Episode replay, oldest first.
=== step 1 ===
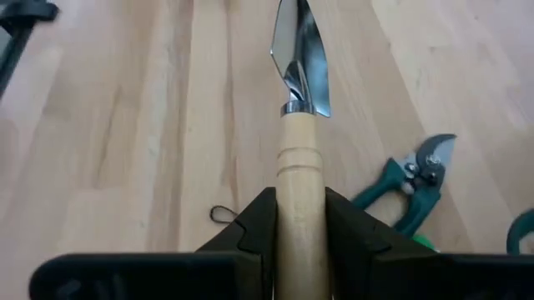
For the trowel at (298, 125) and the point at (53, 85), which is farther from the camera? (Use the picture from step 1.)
The point at (53, 85).
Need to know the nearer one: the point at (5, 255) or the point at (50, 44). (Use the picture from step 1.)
The point at (5, 255).
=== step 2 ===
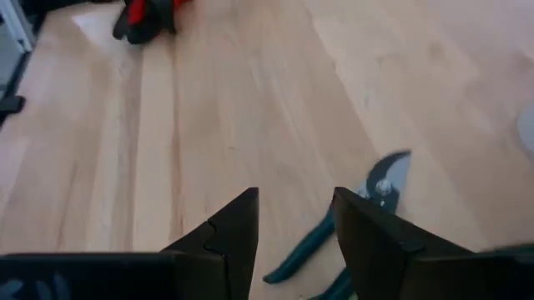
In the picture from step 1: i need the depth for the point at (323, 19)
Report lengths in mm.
~337 millimeters.
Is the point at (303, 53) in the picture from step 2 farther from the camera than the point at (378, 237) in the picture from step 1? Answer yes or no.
Yes.
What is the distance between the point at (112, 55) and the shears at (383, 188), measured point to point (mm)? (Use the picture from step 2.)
~394 millimeters.
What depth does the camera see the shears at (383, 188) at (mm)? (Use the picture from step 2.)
~223 millimeters.
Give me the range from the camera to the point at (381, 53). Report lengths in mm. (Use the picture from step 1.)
~313 millimeters.
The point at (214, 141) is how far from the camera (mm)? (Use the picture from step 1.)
~253 millimeters.
